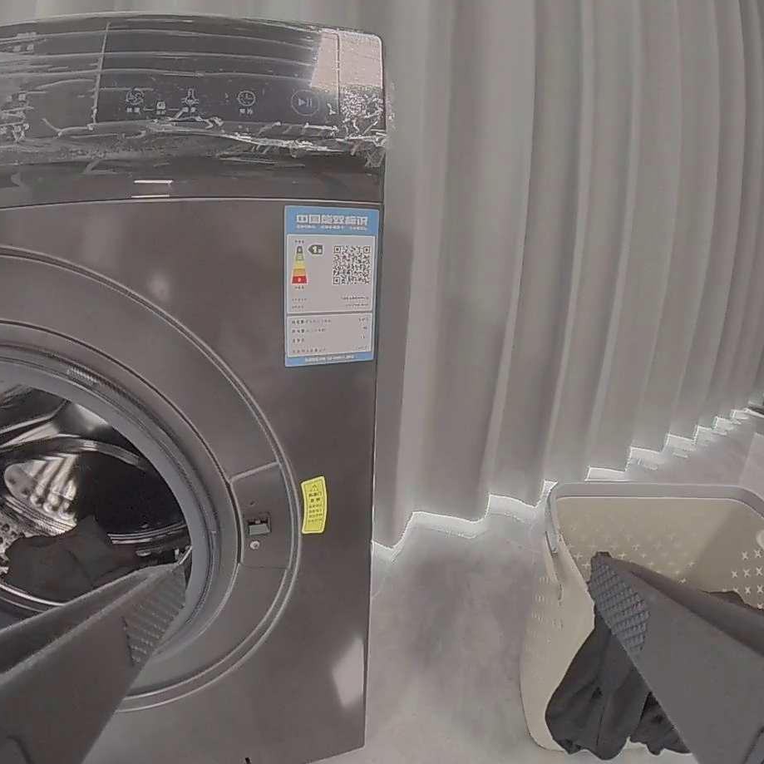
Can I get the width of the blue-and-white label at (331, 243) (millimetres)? 65
